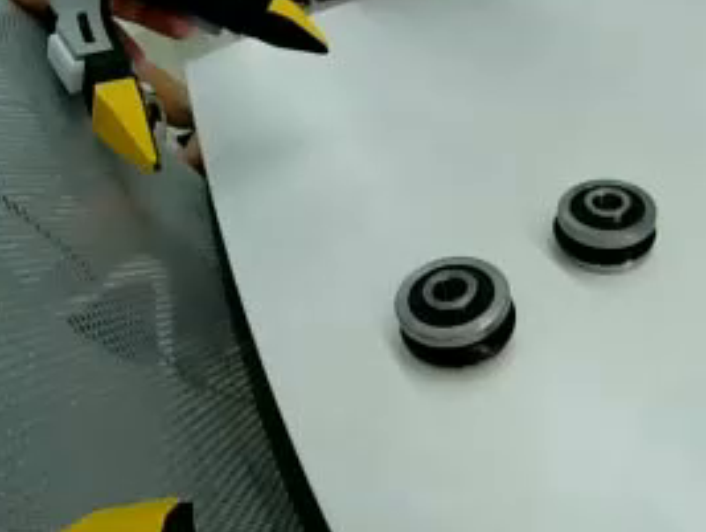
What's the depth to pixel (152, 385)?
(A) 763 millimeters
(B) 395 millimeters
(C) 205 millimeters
C
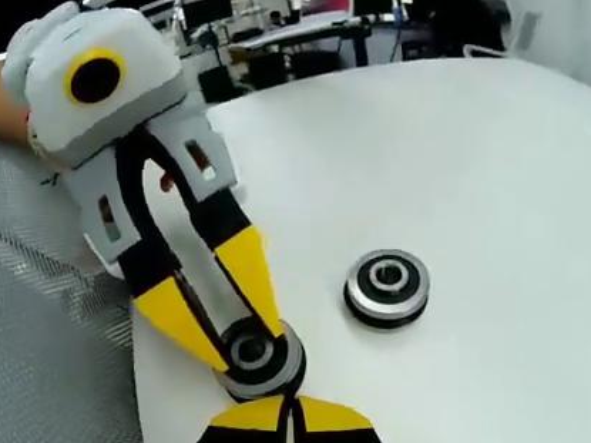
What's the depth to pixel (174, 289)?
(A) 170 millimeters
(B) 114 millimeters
B
